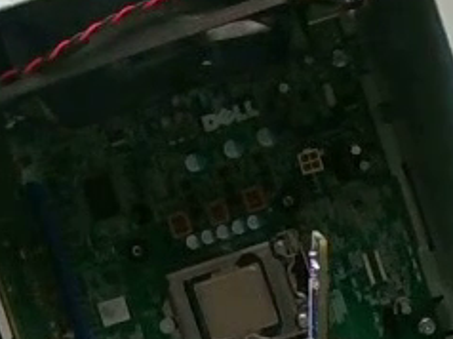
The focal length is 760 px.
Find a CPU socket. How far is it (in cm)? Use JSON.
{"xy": [231, 303], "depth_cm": 34.9}
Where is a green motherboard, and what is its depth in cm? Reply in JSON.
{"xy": [130, 240], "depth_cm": 35.4}
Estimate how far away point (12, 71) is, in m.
0.216
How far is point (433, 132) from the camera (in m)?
0.278
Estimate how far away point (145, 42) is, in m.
0.212
